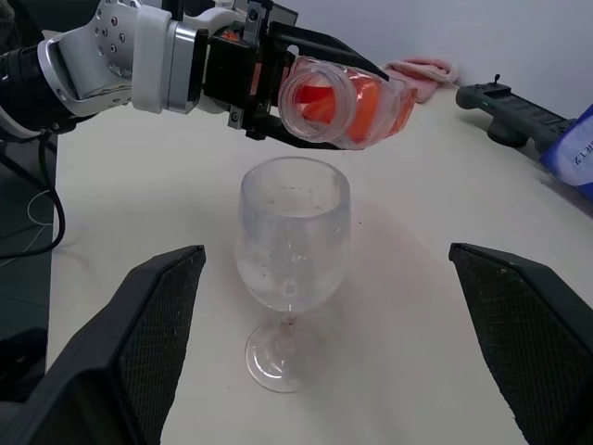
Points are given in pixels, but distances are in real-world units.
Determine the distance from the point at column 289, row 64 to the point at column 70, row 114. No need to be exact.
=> About 180 mm.
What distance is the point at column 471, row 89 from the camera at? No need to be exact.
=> Approximately 612 mm.
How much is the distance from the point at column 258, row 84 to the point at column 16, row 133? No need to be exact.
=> Approximately 204 mm.
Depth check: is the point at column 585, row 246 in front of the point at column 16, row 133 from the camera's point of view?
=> no
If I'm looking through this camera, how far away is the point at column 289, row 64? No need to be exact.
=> 215 mm from the camera.
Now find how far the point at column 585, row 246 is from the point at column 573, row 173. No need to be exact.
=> Roughly 97 mm in a straight line.
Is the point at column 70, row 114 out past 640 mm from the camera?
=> no
